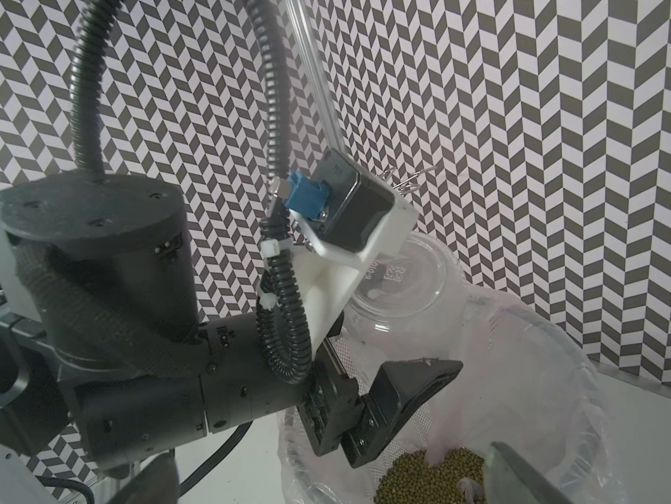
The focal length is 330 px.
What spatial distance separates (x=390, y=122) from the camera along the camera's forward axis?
0.683 meters

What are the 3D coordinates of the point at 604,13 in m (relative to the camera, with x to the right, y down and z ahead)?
(0.273, -0.227, 0.383)

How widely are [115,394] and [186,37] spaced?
2.316 feet

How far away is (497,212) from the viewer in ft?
1.890

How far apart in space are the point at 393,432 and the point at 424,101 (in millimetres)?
542

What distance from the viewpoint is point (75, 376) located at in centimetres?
12.9

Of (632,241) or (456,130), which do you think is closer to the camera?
(632,241)

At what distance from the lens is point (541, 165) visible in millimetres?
492

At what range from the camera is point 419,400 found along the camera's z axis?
188 millimetres

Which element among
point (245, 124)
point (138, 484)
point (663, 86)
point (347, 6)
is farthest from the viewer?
point (245, 124)

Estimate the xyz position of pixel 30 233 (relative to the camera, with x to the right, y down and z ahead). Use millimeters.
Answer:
(-95, -5, 96)

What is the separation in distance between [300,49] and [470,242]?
54.0cm

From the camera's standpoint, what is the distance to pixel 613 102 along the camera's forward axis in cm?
40.5

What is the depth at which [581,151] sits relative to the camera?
0.448m

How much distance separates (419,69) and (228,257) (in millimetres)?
520

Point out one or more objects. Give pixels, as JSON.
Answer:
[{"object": "jar", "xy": [401, 284]}]

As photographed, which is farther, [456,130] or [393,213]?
[456,130]

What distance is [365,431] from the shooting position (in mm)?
188
